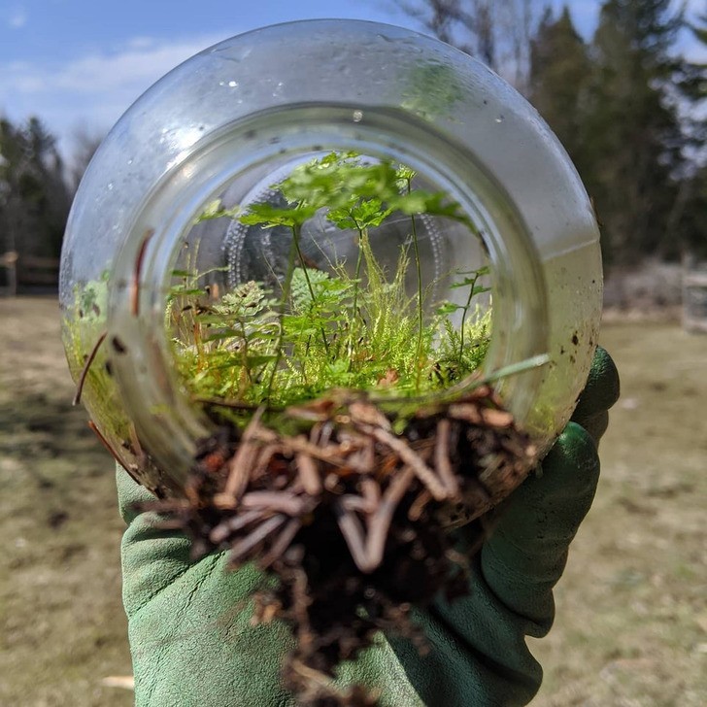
**Question:** Find the true width of the glass jar at (x=274, y=137).
A: 5.7 centimetres
B: 9.2 centimetres
**Answer:** B: 9.2 centimetres

**Question:** Which has more distance from the camera: the brown stick at (x=387, y=515) or the green glove?
A: the brown stick
B: the green glove
**Answer:** B: the green glove

**Question:** Would you mind estimating how wide the green glove is?
A: 10.4 centimetres
B: 5.9 centimetres
C: 18.3 centimetres
**Answer:** A: 10.4 centimetres

